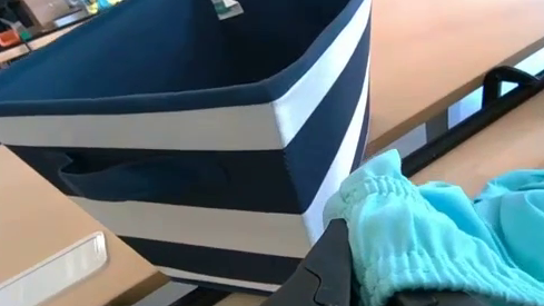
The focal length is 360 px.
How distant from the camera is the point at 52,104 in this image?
0.23 m

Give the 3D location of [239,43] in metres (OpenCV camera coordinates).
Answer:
(-0.047, -0.166, 0.569)

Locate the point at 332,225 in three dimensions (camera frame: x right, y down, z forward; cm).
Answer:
(1.7, 2.0, 9.9)

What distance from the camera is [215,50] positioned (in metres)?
0.55

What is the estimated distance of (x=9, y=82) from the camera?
0.32 meters

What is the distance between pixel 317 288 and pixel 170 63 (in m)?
0.46

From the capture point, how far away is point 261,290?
36.9cm

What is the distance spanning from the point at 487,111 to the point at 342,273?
1.804ft

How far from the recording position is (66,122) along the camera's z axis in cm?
24.0

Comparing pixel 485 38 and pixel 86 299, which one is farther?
pixel 485 38

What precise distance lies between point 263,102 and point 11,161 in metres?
0.88

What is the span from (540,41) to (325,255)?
753 millimetres

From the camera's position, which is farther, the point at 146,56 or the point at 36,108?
the point at 146,56

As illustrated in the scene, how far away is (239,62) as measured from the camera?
1.919 ft

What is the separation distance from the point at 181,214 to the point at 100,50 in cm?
21.5

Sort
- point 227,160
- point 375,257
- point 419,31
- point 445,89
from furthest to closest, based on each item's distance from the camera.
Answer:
1. point 419,31
2. point 445,89
3. point 227,160
4. point 375,257

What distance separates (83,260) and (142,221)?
0.755 ft

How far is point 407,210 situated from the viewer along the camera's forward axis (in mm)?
87

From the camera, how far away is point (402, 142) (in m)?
0.53

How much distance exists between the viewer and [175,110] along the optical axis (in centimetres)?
19.9

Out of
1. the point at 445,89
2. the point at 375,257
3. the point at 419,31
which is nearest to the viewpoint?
the point at 375,257

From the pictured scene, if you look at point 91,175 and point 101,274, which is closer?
point 91,175

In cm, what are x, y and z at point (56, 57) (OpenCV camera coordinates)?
(-19.8, -8.8, 35.8)
